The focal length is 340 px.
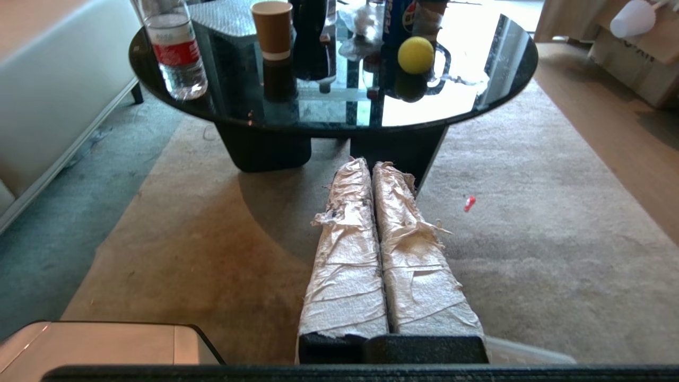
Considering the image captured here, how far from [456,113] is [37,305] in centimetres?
98.4

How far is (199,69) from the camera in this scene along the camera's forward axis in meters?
0.56

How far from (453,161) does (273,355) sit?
2.672 ft

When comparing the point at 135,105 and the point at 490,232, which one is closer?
the point at 490,232

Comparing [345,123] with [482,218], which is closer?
[345,123]

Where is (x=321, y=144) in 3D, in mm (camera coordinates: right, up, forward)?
(-65, 171, 1207)

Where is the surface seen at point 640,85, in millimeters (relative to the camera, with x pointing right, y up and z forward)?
(1332, 475, 1493)

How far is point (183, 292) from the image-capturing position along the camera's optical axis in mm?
795

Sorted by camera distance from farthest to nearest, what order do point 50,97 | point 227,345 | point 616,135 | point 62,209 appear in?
point 616,135 > point 62,209 > point 50,97 > point 227,345

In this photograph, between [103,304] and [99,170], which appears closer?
[103,304]

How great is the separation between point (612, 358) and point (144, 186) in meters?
1.27

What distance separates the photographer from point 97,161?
1131 millimetres

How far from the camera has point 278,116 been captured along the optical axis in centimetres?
54.3

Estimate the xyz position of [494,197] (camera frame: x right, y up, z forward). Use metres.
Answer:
(0.467, -0.014, 1.027)

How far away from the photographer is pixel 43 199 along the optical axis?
3.293 ft

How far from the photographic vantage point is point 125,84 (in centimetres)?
114.4

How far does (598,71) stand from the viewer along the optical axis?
1.66 meters

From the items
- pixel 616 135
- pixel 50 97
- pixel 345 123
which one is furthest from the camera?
pixel 616 135

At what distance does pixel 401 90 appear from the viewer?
0.61 meters

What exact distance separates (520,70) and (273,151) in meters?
0.69

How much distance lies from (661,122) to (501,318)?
1.23 m

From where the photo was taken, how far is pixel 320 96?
1.948 feet

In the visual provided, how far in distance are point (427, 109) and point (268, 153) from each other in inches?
23.87
